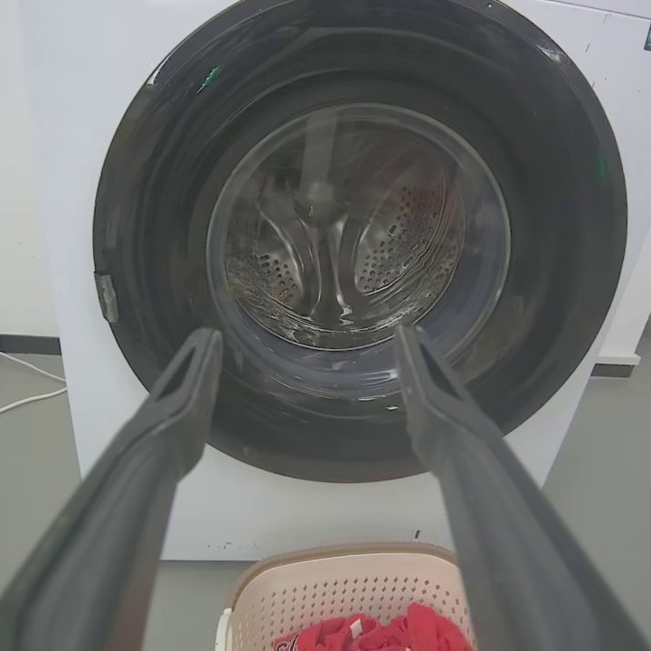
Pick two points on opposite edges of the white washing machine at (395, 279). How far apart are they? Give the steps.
Real size ≈ 55.8 cm
Edges: (52, 279), (626, 279)
Apparent size = 626 - 52 = 574 px
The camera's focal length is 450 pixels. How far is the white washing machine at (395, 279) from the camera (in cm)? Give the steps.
Depth = focal length · real size / apparent size = 450 · 55.8 / 574 = 43.7 cm
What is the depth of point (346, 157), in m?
0.438
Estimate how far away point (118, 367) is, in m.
0.488
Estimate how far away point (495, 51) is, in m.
0.343
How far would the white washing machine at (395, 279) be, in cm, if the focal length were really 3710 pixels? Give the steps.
Depth = focal length · real size / apparent size = 3710 · 55.8 / 574 = 360.7 cm
